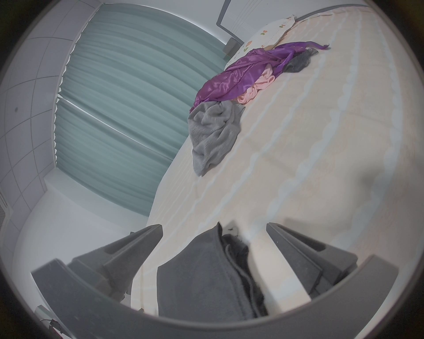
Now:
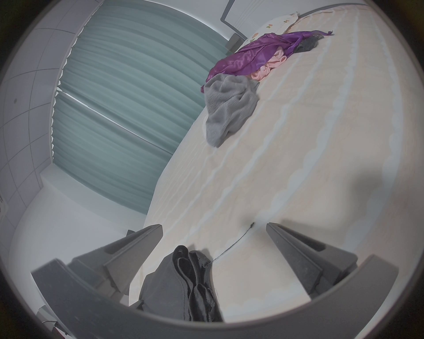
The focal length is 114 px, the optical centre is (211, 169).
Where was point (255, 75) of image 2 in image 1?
[241, 98]
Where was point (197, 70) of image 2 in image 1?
[194, 76]
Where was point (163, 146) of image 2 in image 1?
[163, 152]
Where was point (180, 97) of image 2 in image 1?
[178, 104]
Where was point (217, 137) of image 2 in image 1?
[199, 170]
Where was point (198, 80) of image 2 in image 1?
[196, 87]
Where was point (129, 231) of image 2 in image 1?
[131, 233]
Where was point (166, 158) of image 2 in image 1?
[166, 164]
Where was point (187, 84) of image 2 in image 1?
[185, 91]
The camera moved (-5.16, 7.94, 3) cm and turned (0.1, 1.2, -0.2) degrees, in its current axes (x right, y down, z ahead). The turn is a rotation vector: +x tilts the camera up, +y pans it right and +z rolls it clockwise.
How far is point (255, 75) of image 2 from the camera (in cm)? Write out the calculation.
Same point in image 1: (241, 98)
Lens distortion: too large to triangulate
Depth by eye ≈ 28.6 cm
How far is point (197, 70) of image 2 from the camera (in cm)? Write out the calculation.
Same point in image 1: (194, 76)
Lens distortion: too large to triangulate
Depth by eye ≈ 109.1 cm
